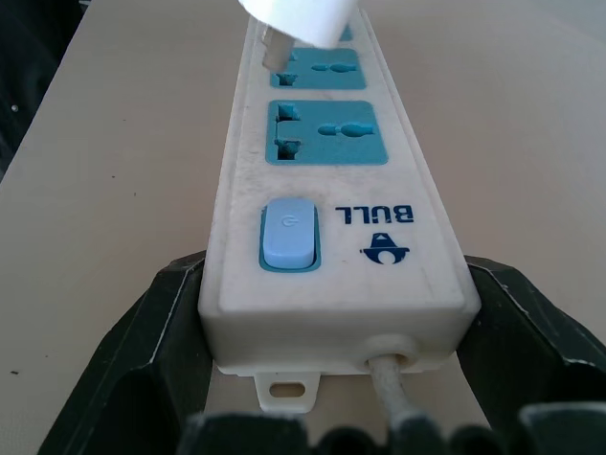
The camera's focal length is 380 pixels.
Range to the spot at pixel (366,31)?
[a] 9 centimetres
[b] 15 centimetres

[b]

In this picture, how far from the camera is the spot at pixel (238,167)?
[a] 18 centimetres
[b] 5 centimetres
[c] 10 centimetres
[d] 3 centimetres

[c]

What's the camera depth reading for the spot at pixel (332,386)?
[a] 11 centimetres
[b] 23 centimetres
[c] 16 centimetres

[a]

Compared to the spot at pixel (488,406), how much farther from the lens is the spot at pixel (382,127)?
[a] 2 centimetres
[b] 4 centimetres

[b]

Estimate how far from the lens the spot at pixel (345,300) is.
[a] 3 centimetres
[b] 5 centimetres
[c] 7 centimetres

[c]

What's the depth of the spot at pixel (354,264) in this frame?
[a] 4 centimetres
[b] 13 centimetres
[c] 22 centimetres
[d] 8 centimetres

[d]

